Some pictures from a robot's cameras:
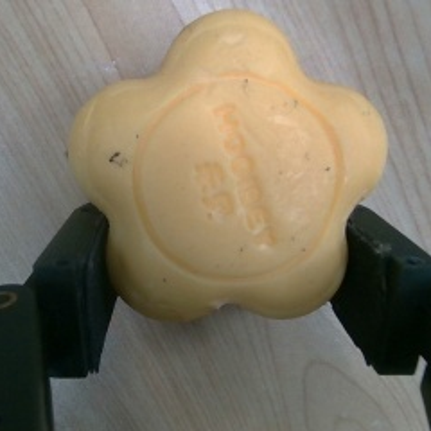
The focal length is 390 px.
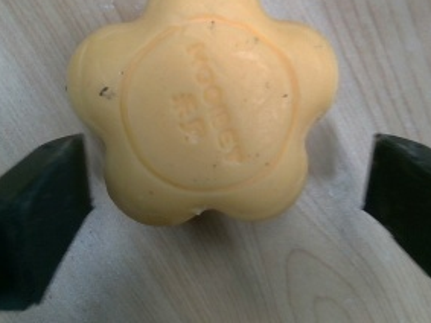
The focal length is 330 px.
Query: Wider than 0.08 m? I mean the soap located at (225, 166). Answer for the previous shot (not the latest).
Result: no
